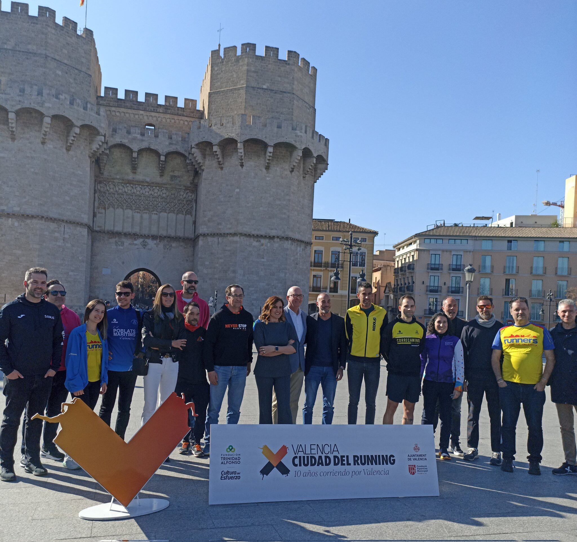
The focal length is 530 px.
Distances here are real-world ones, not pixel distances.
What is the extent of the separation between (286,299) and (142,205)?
819cm

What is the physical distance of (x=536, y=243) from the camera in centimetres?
4297

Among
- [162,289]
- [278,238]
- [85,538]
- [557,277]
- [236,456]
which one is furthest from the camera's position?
[557,277]

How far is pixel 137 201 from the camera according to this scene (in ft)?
82.2

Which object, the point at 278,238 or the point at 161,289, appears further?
the point at 278,238

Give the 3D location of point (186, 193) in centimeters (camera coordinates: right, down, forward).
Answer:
(-499, -381, 2577)

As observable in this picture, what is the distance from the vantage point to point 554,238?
42.8 meters

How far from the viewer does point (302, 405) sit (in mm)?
8680

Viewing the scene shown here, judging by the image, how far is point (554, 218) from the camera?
51312 mm

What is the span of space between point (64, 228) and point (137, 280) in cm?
3774

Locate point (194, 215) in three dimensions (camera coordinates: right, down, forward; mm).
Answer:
(-4608, -2693, 25781)

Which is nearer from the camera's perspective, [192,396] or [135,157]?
[192,396]

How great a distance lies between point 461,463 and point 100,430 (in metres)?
3.76

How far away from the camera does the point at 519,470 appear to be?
5.47 metres

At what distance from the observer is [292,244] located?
955 inches

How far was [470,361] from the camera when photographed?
5977 millimetres

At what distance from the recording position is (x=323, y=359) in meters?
6.07

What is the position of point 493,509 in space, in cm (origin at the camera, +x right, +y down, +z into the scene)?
(165, 192, 425)

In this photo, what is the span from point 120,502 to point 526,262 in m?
44.2

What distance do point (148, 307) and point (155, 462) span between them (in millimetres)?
35794

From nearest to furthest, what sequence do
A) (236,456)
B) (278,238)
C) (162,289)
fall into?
1. (236,456)
2. (162,289)
3. (278,238)

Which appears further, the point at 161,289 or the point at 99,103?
the point at 99,103

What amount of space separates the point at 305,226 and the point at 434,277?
2283 cm
